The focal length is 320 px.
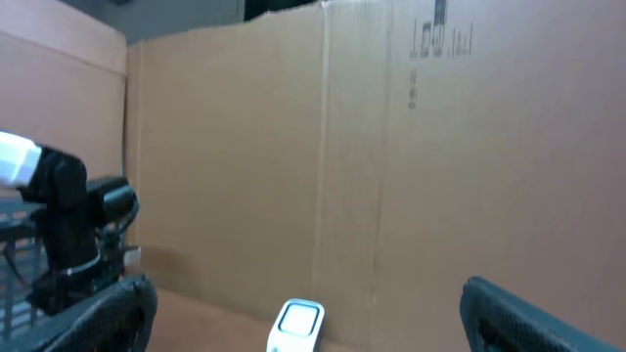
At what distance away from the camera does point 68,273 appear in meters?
0.435

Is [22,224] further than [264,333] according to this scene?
No

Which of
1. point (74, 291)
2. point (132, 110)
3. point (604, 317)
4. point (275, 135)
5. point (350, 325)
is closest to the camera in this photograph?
point (74, 291)

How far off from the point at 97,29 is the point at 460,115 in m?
1.049

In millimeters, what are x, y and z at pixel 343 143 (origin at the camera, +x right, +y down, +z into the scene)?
(73, -68, 688)

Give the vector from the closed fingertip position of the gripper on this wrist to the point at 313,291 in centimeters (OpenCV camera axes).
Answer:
(0.8, 23.4, 63.2)

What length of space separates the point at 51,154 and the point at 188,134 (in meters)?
0.524

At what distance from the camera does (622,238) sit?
489 mm

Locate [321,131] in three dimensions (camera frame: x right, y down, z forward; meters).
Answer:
(0.025, -0.097, 0.712)

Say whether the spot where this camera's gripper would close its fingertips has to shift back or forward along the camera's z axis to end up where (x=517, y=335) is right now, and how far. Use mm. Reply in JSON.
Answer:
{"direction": "back", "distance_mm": 25}

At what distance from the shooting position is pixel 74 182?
408 millimetres

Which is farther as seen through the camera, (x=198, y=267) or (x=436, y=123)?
(x=198, y=267)

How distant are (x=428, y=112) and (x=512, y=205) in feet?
0.728

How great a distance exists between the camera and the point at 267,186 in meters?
0.779

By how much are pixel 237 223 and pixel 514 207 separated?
2.016ft

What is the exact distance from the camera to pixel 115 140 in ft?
3.383

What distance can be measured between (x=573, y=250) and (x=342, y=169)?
42.4 cm

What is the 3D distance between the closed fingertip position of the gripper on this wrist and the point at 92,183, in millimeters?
490

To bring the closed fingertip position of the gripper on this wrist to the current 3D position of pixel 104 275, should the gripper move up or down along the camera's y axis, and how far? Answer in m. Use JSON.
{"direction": "down", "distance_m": 0.114}

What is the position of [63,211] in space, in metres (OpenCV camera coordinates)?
(-0.323, 0.048, 0.410)

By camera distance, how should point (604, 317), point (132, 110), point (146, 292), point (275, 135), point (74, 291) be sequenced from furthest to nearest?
point (132, 110) > point (275, 135) > point (604, 317) > point (74, 291) > point (146, 292)

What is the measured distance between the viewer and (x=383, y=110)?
2.126 ft

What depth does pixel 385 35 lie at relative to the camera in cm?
64.3

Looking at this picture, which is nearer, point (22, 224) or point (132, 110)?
point (22, 224)

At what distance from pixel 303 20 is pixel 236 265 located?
2.059ft

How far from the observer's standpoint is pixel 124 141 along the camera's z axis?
103.2 centimetres

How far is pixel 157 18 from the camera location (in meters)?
2.261
